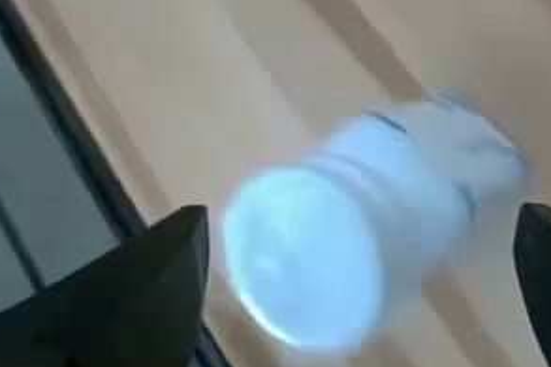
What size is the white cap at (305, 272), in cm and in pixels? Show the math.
Real size ≈ 3.7 cm
Endpoints: (295, 168), (314, 350)
Size in the image = √((314 - 295)² + (350 - 168)²) = 183 px
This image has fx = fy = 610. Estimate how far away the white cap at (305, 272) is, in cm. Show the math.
Depth = focal length · real size / size in the image = 610 · 3.7 / 183 = 12.3 cm
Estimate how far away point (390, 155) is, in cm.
13.1
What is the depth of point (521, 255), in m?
0.101
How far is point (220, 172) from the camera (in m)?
0.243
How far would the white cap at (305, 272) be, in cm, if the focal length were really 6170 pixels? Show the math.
Depth = focal length · real size / size in the image = 6170 · 3.7 / 183 = 124.7 cm
